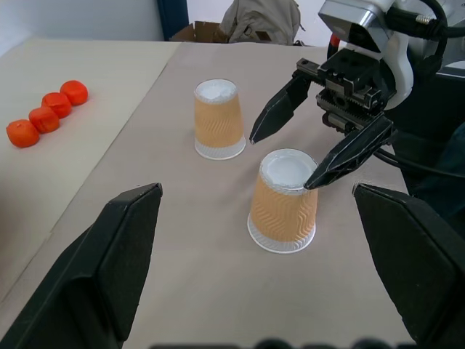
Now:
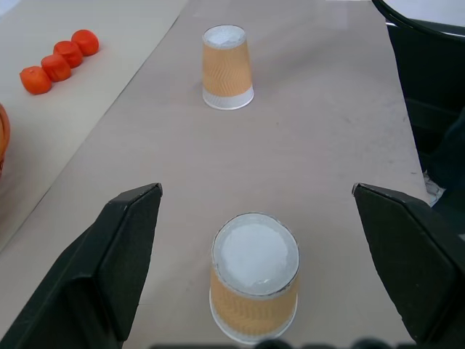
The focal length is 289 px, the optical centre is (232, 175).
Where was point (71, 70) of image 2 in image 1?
[60, 121]
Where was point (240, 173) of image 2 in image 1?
[237, 226]
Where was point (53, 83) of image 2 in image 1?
[41, 135]
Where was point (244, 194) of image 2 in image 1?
[243, 249]
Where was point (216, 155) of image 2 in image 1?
[212, 207]
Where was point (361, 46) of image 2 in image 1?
hidden
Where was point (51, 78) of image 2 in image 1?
[39, 130]
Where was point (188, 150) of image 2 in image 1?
[183, 203]
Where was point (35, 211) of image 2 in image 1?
[22, 278]
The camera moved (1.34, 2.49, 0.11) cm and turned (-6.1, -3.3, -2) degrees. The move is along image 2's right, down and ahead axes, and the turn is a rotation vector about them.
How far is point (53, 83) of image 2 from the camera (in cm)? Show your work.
In image 1: (41, 135)
Lens distortion: small
Without the rotation = (41, 135) rotated by (6.1, 3.3, 2) degrees = (62, 99)
Parallax in y = 99 − 83 = 16 px
Pixels from centre = 99 − 175 = -76 px
Depth = (focal length × move down − pixels from centre × move ahead) ÷ parallax = (289 × 2.49 − (-76) × 0.11) ÷ 16 = (719.61 − (-8.36)) ÷ 16 = 727.97 ÷ 16 = 45.5 cm
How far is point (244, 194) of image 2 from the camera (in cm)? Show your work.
In image 1: (243, 249)
Lens distortion: small
Without the rotation = (243, 249) rotated by (6.1, 3.3, 2) degrees = (257, 218)
Parallax in y = 218 − 194 = 24 px
Pixels from centre = 218 − 175 = 43 px
Depth = (focal length × move down − pixels from centre × move ahead) ÷ parallax = (289 × 2.49 − 43 × 0.11) ÷ 24 = (719.61 − 4.73) ÷ 24 = 714.88 ÷ 24 = 29.8 cm
